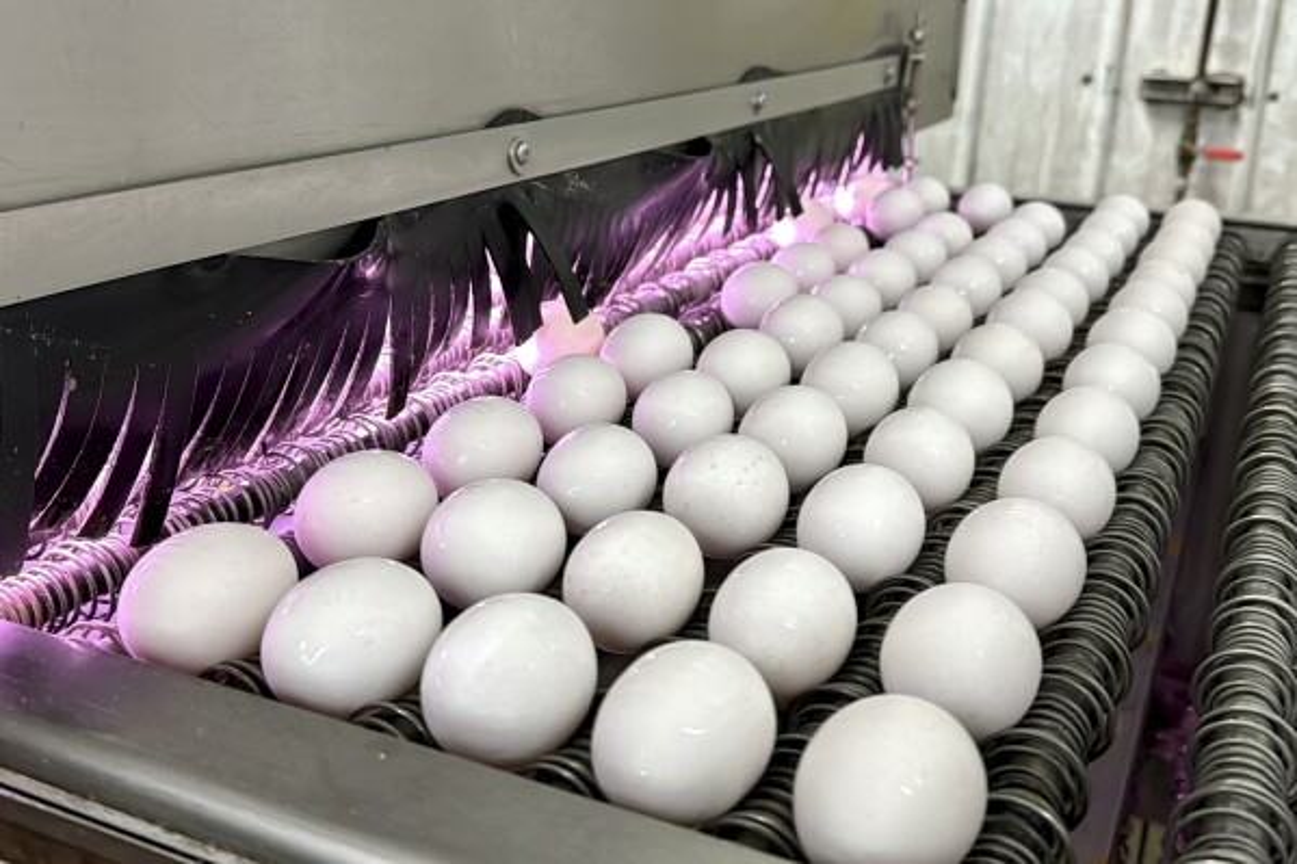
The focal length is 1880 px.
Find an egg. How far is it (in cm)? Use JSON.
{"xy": [683, 732], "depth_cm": 46.0}
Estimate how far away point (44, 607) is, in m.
0.510
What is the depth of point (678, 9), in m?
0.673
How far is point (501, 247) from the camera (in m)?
0.609
